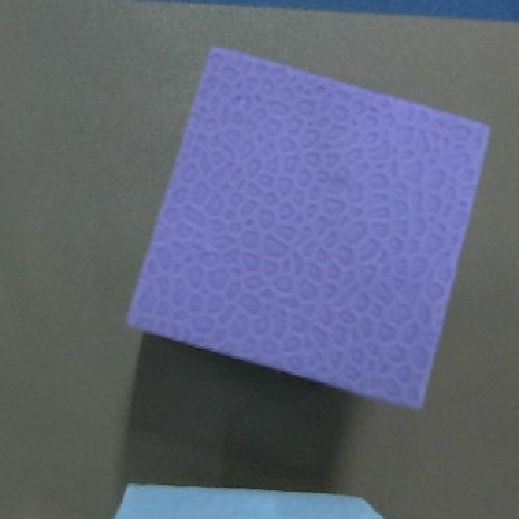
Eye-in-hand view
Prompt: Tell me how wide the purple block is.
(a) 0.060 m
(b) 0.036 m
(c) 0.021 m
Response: (a) 0.060 m

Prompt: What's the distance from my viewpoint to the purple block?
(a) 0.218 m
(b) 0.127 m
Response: (b) 0.127 m

